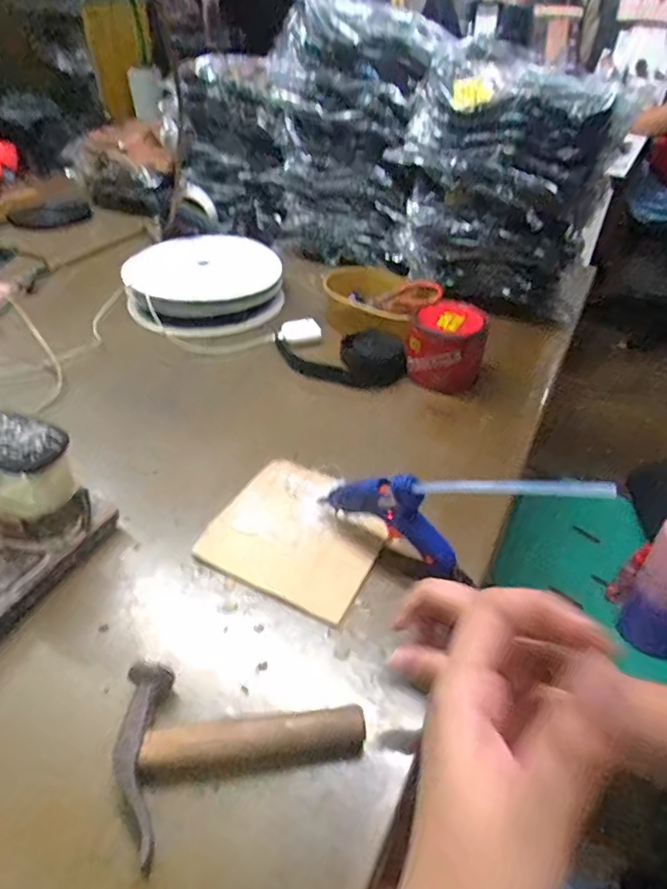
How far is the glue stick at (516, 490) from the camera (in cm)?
41.5
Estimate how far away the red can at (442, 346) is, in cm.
75.8
